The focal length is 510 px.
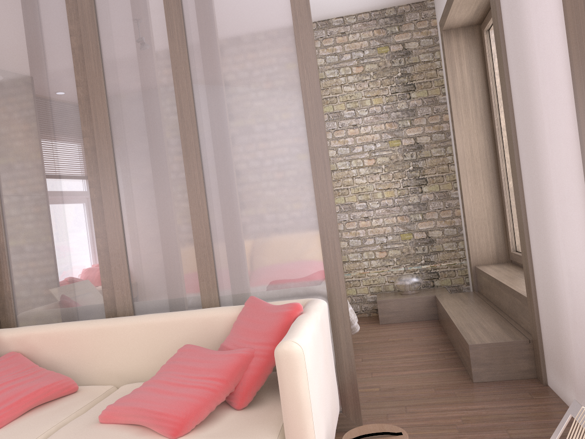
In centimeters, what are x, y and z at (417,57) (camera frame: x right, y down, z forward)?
(131, -170, 533)

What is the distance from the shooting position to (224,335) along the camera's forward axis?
253 centimetres

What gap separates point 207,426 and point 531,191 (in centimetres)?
211

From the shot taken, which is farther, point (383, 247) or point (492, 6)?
point (383, 247)

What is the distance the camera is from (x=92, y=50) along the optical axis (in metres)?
2.92

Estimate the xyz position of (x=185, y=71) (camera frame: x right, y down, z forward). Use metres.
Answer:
(-0.59, -0.81, 2.78)

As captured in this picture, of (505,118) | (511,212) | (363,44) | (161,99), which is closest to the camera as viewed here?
(161,99)

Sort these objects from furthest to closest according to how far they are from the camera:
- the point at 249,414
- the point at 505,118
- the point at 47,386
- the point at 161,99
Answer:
the point at 505,118
the point at 161,99
the point at 47,386
the point at 249,414

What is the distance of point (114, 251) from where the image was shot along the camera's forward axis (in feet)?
9.62

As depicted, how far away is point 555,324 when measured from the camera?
8.86 ft

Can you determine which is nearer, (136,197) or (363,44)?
(136,197)

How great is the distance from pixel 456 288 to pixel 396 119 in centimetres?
190

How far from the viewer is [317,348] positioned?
6.56 ft

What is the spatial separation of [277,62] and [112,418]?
188 cm

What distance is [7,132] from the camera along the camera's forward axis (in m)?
3.09

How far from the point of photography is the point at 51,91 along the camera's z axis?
3034 mm

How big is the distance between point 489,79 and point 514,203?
119 centimetres

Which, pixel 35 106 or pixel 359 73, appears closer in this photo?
pixel 35 106

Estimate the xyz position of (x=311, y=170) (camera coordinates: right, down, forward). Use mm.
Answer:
(101, -259, 2685)

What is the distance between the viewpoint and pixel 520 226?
303cm

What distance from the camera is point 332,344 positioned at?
2.70 m

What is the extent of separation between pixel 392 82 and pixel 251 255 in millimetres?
3350

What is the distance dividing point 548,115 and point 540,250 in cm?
76
